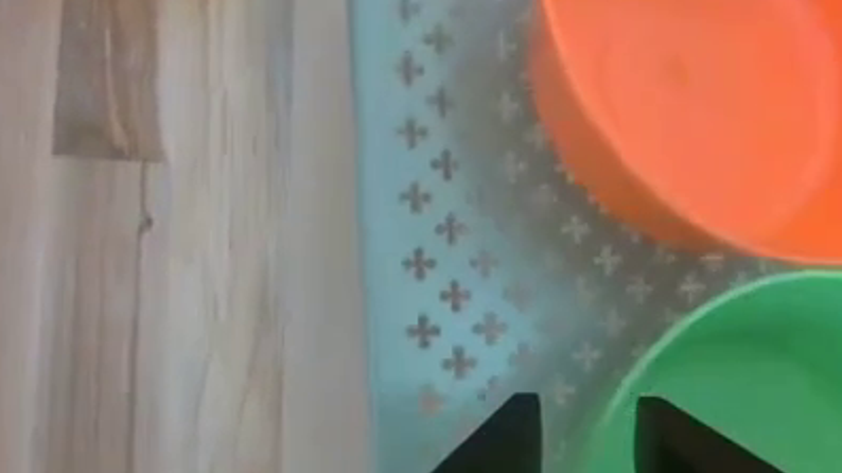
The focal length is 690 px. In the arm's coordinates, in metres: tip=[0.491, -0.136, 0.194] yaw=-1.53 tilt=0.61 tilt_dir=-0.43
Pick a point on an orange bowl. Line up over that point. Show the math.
Orange bowl: at (773, 75)
Spot straight below the gripper: (412, 426)
Gap right in the picture ≈ 0.076 m
Gap up in the picture ≈ 0.096 m
Picture right, in the arm's axes = (cos(yaw), sin(yaw)) = (cos(-1.53), sin(-1.53)) = (0.041, -0.999)
Picture up, in the arm's axes = (-sin(yaw), cos(yaw)) = (0.999, 0.041)
Move = gap right × picture right + gap up × picture up = 0.076 × (0.041, -0.999) + 0.096 × (0.999, 0.041) = (0.099, -0.072) m
New position = tip + move = (0.491, -0.136) + (0.099, -0.072) = (0.590, -0.208) m
Length of the move = √(0.099² + (-0.072)²) = 0.122 m
Lined up already (within 0.02 m)? 0.122 ≥ 0.02, so no
